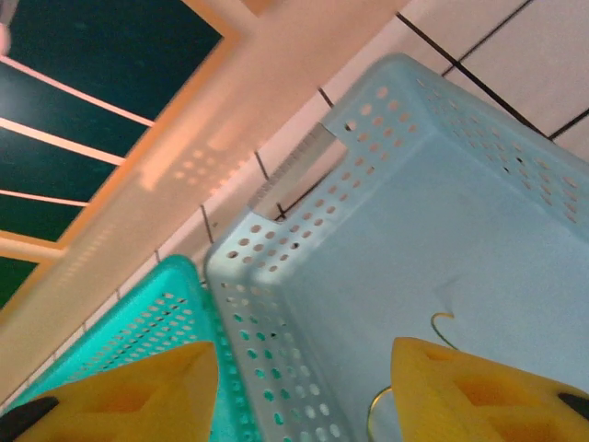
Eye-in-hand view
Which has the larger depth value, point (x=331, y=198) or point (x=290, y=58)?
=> point (x=290, y=58)
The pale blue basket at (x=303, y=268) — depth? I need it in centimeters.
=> 32.6 centimeters
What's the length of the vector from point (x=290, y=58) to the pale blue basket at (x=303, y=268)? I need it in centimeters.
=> 19.9 centimeters
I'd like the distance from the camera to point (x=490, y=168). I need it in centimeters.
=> 24.6 centimeters
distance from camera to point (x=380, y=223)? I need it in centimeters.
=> 28.8 centimeters
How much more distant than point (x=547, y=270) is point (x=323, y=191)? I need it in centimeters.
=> 7.1 centimeters
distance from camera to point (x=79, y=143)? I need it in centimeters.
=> 34.0 centimeters
